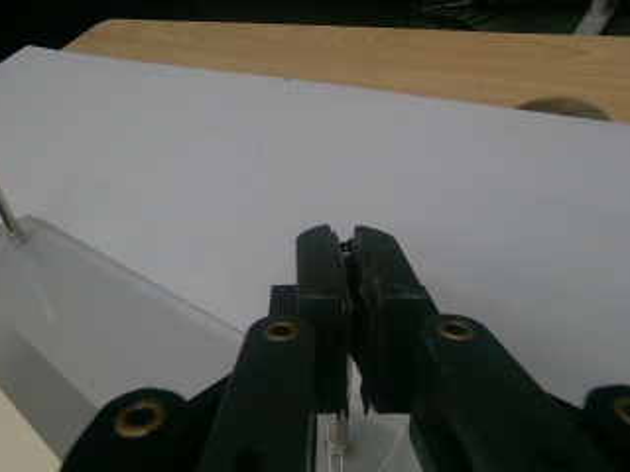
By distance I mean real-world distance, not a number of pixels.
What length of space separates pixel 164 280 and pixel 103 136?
0.512 ft

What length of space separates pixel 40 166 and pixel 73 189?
0.055 m

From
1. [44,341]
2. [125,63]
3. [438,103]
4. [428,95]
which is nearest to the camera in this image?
[44,341]

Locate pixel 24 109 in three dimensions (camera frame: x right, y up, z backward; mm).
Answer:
(-252, 110, -363)

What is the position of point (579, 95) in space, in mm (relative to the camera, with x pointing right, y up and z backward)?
(138, 73, -224)

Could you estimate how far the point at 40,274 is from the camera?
217 mm

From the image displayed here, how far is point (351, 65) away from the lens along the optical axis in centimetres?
30.2

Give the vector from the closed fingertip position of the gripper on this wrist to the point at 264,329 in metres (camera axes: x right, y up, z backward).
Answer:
(-0.015, -0.007, 0.041)

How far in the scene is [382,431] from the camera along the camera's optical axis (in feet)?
0.373

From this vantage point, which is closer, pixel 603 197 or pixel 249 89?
pixel 603 197

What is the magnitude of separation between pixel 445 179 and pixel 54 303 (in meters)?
0.191

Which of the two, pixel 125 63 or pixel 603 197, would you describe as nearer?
pixel 603 197

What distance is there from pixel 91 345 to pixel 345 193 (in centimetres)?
12.9

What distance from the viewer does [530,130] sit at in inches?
7.57

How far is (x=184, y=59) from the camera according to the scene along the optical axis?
1.259 feet

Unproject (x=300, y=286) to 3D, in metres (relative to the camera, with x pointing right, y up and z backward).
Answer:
(-0.003, -0.009, -0.081)

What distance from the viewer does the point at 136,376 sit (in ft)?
0.536

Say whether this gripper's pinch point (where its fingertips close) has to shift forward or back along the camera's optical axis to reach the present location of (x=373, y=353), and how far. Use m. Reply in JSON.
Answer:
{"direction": "back", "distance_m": 0.033}

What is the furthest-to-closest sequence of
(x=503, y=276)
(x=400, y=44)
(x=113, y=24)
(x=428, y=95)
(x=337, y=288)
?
1. (x=113, y=24)
2. (x=400, y=44)
3. (x=428, y=95)
4. (x=503, y=276)
5. (x=337, y=288)

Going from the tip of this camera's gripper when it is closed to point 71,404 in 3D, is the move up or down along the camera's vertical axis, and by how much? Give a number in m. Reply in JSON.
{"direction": "down", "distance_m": 0.057}

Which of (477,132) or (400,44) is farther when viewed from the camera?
(400,44)

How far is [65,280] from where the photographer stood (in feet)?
0.687

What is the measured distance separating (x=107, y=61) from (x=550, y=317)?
0.401 metres

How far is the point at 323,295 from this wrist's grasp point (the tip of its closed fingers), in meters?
0.035

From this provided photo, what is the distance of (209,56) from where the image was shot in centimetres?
37.5

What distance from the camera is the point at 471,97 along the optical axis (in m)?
0.246

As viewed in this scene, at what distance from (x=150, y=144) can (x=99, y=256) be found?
89 millimetres
